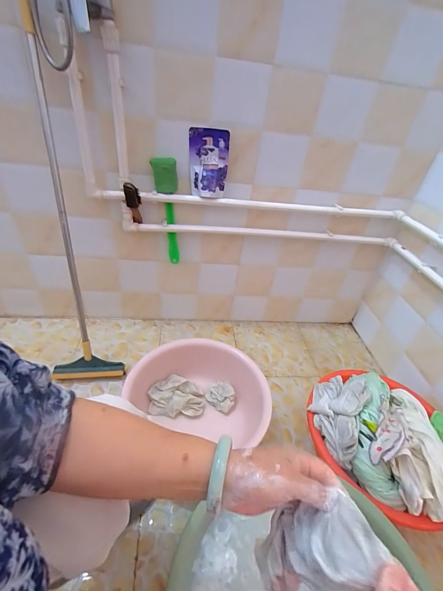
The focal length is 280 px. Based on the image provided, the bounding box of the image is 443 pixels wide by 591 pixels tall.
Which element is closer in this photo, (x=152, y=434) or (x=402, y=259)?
(x=152, y=434)

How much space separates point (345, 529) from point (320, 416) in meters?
0.51

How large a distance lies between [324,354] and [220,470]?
0.95 metres

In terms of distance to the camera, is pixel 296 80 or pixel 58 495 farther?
pixel 296 80

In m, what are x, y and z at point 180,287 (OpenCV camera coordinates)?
(-0.159, -0.030, 1.097)

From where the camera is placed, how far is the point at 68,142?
72.9cm

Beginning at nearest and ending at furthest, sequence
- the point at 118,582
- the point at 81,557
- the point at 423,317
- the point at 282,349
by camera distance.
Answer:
1. the point at 81,557
2. the point at 118,582
3. the point at 423,317
4. the point at 282,349

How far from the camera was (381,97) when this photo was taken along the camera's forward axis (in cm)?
82.4

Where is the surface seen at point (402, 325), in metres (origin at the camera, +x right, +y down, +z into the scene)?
(0.652, 0.108, 1.018)

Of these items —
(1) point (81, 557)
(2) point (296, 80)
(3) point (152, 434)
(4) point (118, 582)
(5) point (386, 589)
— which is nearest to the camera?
(5) point (386, 589)

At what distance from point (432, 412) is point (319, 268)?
56.9 cm

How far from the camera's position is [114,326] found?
3.662ft

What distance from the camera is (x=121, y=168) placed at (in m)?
0.79

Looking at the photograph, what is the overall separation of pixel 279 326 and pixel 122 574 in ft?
3.01

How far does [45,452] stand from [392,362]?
1109mm

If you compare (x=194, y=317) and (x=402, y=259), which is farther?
(x=194, y=317)

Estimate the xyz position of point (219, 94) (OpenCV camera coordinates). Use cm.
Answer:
(-0.7, -69.7, 98.2)

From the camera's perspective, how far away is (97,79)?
2.154ft

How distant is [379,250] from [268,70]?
27.27 inches

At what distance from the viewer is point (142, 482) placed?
0.29m

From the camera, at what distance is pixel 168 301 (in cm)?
113.8

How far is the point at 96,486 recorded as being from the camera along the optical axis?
0.29m

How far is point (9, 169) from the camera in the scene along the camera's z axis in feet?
2.56
